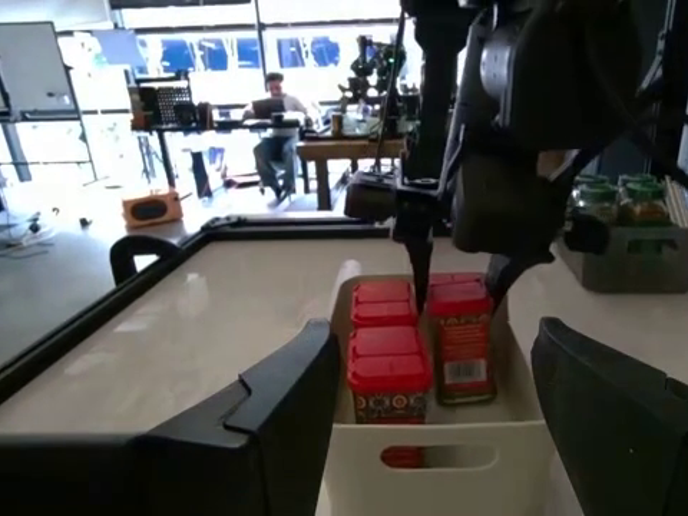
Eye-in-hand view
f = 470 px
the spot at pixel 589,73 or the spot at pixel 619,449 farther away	The spot at pixel 589,73
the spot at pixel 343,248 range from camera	0.722 m
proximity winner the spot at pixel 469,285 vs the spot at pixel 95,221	The spot at pixel 469,285
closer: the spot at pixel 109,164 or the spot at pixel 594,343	The spot at pixel 594,343
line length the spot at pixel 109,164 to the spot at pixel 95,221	0.475 m
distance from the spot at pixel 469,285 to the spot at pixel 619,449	0.280 m
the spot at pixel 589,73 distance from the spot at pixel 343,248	0.548 m
